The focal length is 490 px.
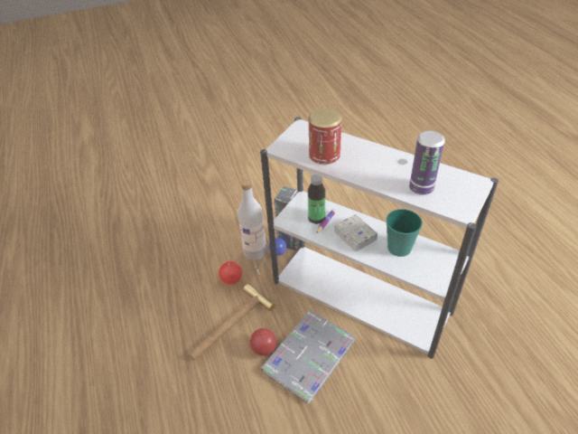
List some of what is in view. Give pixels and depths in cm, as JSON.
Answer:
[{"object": "cup", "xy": [404, 225], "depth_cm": 125.9}, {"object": "can", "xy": [426, 162], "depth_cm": 98.0}, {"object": "bottle", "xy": [251, 224], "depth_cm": 149.0}, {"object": "book", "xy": [308, 355], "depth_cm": 132.9}]

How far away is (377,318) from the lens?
4.631ft

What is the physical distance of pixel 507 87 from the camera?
2.290 metres

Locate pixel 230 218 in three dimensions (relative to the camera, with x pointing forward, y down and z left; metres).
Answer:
(1.748, 0.005, 0.207)

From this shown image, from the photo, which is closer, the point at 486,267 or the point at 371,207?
the point at 486,267

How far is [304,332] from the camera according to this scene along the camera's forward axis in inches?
54.40

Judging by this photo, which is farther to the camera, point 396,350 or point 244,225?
point 244,225

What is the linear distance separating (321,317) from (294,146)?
51.8cm

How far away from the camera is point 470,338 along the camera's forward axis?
4.492 feet

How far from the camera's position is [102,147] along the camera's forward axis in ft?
6.837

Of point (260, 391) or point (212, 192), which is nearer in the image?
point (260, 391)

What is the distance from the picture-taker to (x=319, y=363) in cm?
131.3

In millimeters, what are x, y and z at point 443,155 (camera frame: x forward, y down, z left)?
(1953, -246, -616)

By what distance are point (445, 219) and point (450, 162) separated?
0.988 metres

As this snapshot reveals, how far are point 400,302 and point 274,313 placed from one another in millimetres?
375

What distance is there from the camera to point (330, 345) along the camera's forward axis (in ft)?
4.422

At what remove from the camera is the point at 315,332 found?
54.34 inches

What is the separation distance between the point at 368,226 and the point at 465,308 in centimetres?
42.0
